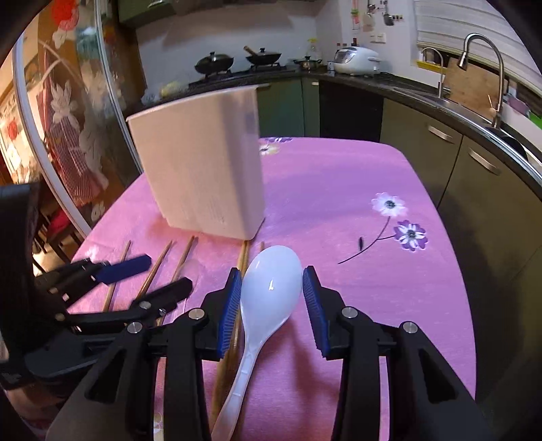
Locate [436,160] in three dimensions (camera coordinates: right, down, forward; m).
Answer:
(0.587, -0.224, 0.533)

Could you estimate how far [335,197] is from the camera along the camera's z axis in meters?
0.278

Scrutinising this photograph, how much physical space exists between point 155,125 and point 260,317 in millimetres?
188

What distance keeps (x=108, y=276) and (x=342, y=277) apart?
22.1cm

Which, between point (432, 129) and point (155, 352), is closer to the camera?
point (155, 352)

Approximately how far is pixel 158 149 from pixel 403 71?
157.8 centimetres

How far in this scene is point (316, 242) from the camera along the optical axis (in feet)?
0.749

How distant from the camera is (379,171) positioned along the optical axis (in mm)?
314

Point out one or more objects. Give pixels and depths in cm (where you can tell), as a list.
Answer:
- steel gooseneck faucet [501,72]
- dark curved kitchen counter [399,85]
- white plastic spoon [271,292]: 11.4 cm
- white rice cooker [356,60]: 90.4 cm
- pink tablecloth [338,190]: 28.9 cm

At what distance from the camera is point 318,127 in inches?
54.01

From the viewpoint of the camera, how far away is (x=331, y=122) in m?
1.179

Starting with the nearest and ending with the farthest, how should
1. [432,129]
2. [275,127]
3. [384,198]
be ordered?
[384,198] → [432,129] → [275,127]

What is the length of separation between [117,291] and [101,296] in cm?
3.2

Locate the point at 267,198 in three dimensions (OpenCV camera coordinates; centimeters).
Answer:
(-0.2, -3.6, 29.4)

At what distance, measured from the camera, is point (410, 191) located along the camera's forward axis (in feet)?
0.889

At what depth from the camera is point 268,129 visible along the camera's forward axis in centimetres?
155.7

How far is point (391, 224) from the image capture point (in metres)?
0.231

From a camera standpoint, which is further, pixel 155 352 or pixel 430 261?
pixel 430 261
